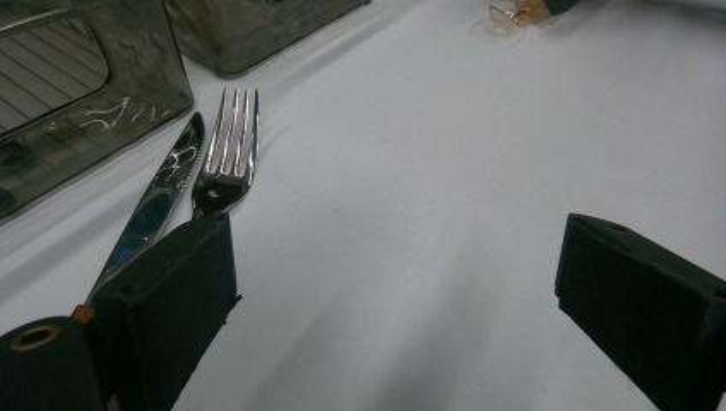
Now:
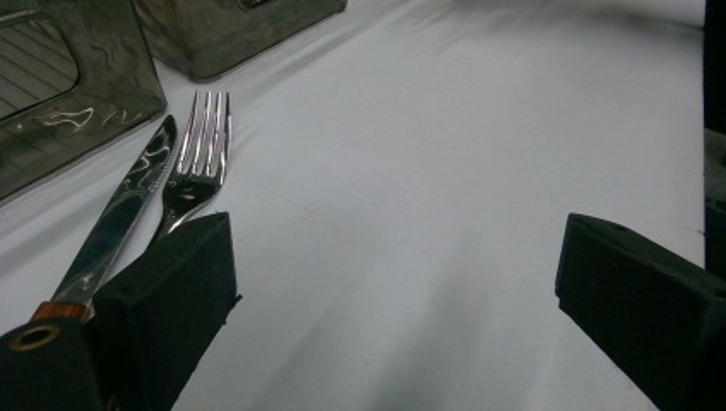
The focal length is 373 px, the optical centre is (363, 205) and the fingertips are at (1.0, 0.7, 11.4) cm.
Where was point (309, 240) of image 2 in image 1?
[339, 244]
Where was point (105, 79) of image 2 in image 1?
[135, 77]
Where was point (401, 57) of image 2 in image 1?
[430, 51]
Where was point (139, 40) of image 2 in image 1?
[168, 36]
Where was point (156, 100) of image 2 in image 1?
[184, 96]
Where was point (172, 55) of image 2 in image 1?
[199, 51]
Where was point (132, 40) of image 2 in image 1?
[161, 36]
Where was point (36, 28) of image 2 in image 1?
[69, 26]
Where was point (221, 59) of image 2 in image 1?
[248, 53]
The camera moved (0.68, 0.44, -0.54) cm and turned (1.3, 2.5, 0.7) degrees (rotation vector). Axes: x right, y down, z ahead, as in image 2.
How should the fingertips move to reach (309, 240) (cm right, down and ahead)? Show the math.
In image 1: (339, 244)
Lens distortion: small
Without the rotation = (339, 244) rotated by (-1.3, -2.5, -0.7) degrees = (323, 253)
Parallax in x = 323 - 309 = 14 px
Pixels from centre = 323 - 363 = -40 px
Depth = (focal length · move right - pixels from centre · move ahead) / parallax = (373 · 0.68 - (-40) · (-0.54)) / 14 = (253.64 - 21.6) / 14 = 232.04 / 14 = 16.6 cm
Right of the camera = (x - centre x) · depth / focal length = (309 - 363) · 16.6 / 373 = -2.4 cm
Down from the camera = (y - centre y) · depth / focal length = (240 - 205) · 16.6 / 373 = 1.6 cm
Offset = (right, down, depth) - fingertips = (-2.4, 1.6, 16.6) - (1.0, 0.7, 11.4) = (-3.4, 0.9, 5.2) cm
If I closed now, would that point be between the fingertips? no
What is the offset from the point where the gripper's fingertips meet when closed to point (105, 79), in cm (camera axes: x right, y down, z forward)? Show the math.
In image 1: (135, 77)
Lens distortion: small
Without the rotation = (135, 77) rotated by (-1.3, -2.5, -0.7) degrees = (112, 86)
Parallax in x = 112 - 105 = 7 px, too small to triangulate
Depth by eye ≈ 16.0 cm
Right of the camera ≈ -11.2 cm
Down from the camera ≈ -5.5 cm
Offset = (right, down, depth) - fingertips = (-11.2, -5.5, 16.0) - (1.0, 0.7, 11.4) = (-12.2, -6.2, 4.6) cm
If I closed now, would that point be between the fingertips? no
